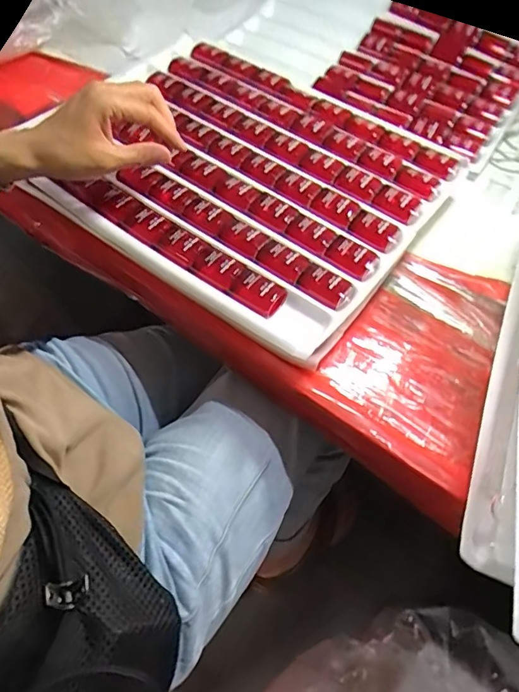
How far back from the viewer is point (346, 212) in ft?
1.550

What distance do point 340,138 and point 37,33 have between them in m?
0.363

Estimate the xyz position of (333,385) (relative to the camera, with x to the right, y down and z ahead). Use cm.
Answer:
(6.1, 3.3, 41.2)

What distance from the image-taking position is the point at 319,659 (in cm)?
61.3

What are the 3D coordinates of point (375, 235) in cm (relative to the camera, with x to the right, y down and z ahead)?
(10.4, -9.9, 44.9)

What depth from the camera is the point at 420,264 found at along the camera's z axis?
1.603 ft

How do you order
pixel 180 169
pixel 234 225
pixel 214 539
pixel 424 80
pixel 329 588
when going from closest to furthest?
pixel 214 539, pixel 234 225, pixel 180 169, pixel 424 80, pixel 329 588

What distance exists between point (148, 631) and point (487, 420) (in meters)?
0.288

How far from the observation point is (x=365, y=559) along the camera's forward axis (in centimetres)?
81.8

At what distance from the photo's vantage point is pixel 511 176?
56.1cm

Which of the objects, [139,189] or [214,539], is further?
[139,189]

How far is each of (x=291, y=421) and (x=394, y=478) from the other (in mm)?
116

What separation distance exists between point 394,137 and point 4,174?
0.378m

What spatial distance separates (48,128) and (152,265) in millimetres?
134

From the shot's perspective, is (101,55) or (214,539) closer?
(214,539)

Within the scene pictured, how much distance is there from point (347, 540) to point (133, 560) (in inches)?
23.75

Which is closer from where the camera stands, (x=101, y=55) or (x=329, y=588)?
(x=101, y=55)

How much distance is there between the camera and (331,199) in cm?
46.4

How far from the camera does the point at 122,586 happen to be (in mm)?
293

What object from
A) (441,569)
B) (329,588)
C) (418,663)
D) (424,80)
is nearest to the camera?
(418,663)

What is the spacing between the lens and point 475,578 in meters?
0.729

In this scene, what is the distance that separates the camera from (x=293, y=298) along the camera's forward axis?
414 mm

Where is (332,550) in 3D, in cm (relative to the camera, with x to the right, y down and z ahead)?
(12.4, 34.8, 85.0)
